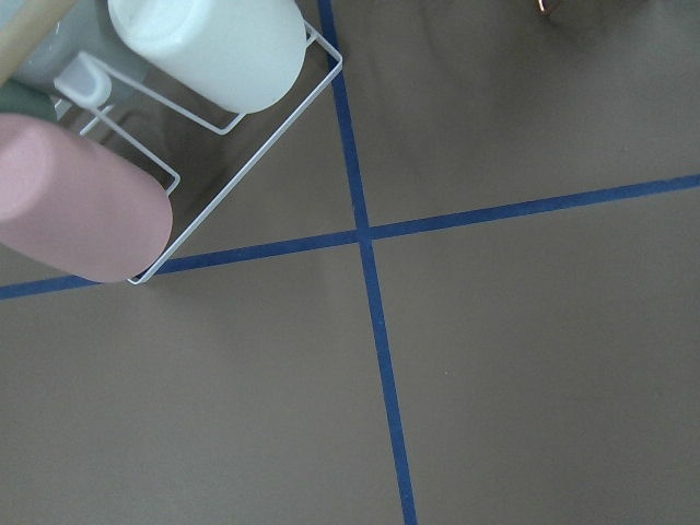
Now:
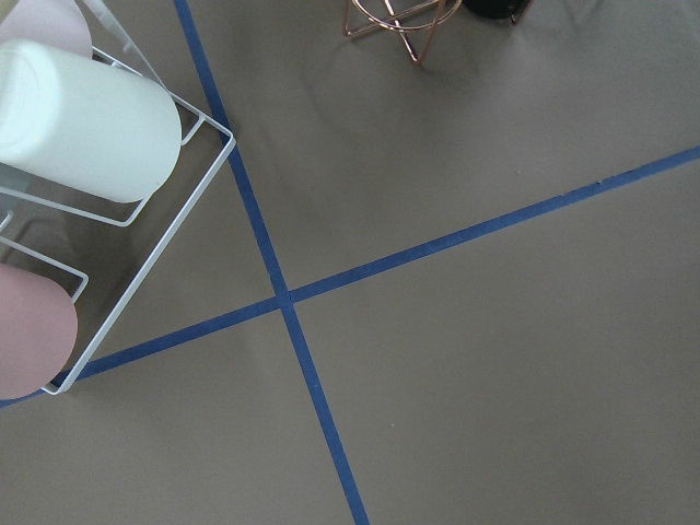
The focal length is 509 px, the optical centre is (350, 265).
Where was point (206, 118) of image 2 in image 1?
[317, 37]
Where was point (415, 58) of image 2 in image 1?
[543, 8]
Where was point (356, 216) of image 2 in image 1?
[449, 163]
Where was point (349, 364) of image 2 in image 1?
[415, 309]
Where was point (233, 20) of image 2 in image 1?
out of view
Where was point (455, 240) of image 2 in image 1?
[544, 206]
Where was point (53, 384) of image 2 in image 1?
[133, 275]
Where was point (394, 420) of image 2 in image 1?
[448, 369]
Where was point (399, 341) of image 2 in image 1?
[468, 296]
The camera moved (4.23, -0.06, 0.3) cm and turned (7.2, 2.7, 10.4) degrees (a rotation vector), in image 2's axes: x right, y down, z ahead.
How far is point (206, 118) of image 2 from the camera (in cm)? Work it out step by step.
Match in image 1: (317, 37)
Lens distortion: small
With the camera's turn undone = (317, 37) rotated by (-7.2, -2.7, -10.4) degrees = (262, 120)
Disparity in x = 262 − 206 = 56 px
Pixels from centre = 262 − 350 = -88 px
Depth = (focal length × move right − pixels from centre × move ahead) / disparity = (509 × 4.23 − (-88) × 0.3) / 56 = (2153.07 − (-26.4)) / 56 = 2179.47 / 56 = 38.9 cm
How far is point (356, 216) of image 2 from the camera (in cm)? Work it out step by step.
Match in image 1: (449, 163)
Lens distortion: small
With the camera's turn undone = (449, 163) rotated by (-7.2, -2.7, -10.4) degrees = (409, 215)
Disparity in x = 409 − 356 = 53 px
Pixels from centre = 409 − 350 = 59 px
Depth = (focal length × move right − pixels from centre × move ahead) / disparity = (509 × 4.23 − 59 × 0.3) / 53 = (2153.07 − 17.7) / 53 = 2135.37 / 53 = 40.3 cm
